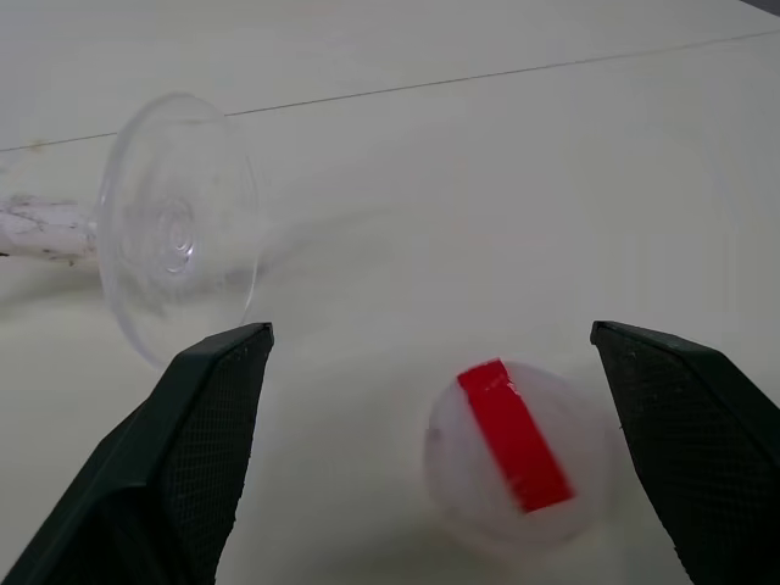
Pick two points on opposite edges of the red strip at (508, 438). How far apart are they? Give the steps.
Real span ≈ 1.1 cm
Edges: (488, 449), (536, 425)
Span in pixels = √((536 − 488)² + (449 − 425)²) = 54 px
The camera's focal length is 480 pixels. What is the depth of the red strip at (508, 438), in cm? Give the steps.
Depth = focal length × real span ÷ span in pixels = 480 × 1.1 ÷ 54 = 9.8 cm
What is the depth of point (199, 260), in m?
0.160
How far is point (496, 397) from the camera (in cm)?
10.5
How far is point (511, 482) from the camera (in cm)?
9.7
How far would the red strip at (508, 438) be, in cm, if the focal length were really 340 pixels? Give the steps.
Depth = focal length × real span ÷ span in pixels = 340 × 1.1 ÷ 54 = 6.9 cm
